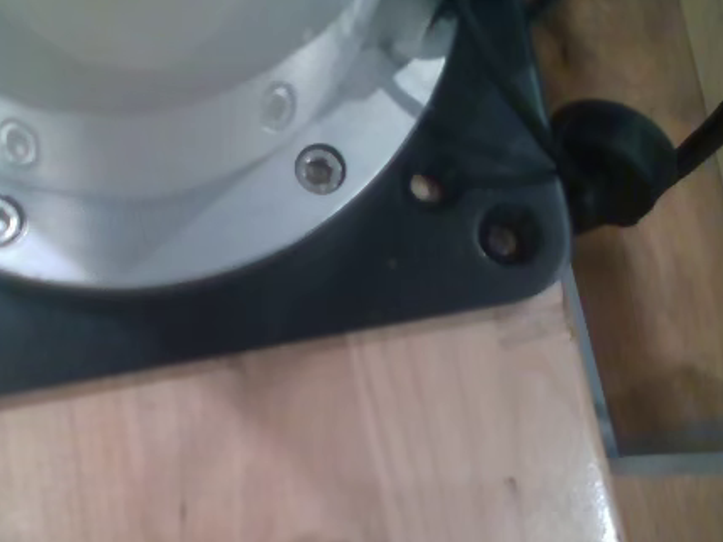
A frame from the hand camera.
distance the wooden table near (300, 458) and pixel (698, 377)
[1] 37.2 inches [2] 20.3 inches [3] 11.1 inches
1
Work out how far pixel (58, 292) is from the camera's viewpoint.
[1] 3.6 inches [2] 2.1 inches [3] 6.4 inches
3
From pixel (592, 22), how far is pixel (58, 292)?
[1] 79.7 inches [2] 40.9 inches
2
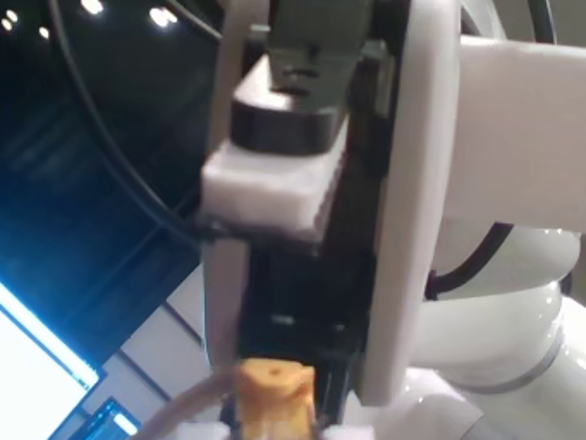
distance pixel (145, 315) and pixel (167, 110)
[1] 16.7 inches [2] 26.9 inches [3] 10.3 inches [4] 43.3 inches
2
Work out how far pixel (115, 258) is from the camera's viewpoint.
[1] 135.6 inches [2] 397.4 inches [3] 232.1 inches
1
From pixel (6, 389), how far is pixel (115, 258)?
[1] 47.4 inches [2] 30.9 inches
1
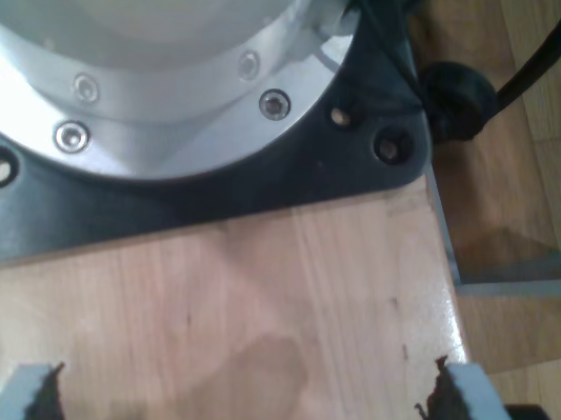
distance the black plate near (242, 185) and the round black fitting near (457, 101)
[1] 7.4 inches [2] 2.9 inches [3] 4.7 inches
2
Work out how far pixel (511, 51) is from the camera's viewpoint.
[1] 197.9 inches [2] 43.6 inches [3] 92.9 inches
2
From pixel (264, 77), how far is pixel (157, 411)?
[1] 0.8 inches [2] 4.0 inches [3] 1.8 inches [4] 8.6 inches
2
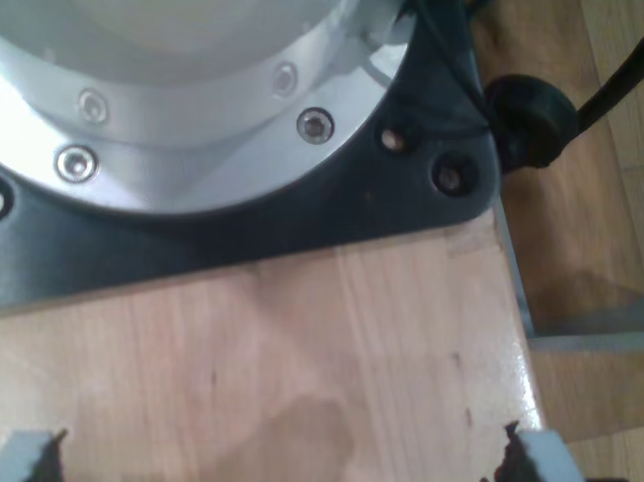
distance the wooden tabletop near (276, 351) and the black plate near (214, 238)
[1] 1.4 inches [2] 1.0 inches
1
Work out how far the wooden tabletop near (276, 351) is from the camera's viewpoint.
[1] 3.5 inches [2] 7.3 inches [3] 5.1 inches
2
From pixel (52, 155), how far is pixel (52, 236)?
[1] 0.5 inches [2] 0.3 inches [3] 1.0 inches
3
